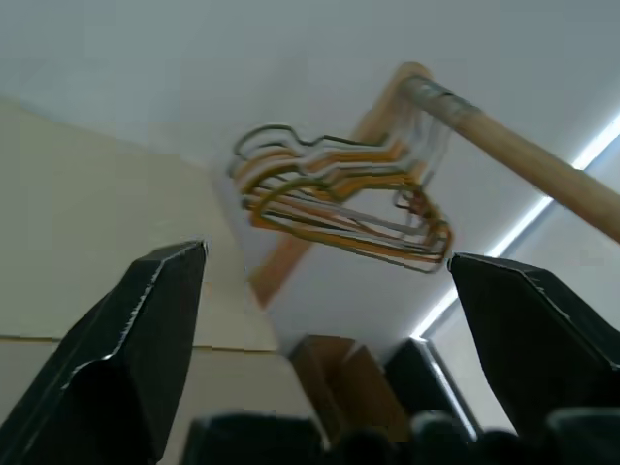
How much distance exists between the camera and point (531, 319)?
7.2 centimetres

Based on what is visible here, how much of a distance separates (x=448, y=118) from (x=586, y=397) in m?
0.372

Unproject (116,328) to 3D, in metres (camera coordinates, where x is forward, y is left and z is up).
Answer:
(0.060, 0.030, -0.015)

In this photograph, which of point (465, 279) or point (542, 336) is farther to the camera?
point (465, 279)

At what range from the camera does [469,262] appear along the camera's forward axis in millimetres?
95

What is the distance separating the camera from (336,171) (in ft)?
1.309

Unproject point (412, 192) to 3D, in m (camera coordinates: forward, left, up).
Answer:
(0.442, -0.114, 0.045)

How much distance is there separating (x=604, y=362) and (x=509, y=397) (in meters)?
0.025

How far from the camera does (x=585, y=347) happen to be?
2.44 inches

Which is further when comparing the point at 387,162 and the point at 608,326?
the point at 387,162

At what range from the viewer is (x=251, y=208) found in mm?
365

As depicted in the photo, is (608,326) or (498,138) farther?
(498,138)

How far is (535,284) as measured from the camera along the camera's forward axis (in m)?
0.073

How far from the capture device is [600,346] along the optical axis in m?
0.061

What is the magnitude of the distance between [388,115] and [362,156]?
71mm

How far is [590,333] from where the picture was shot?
63mm
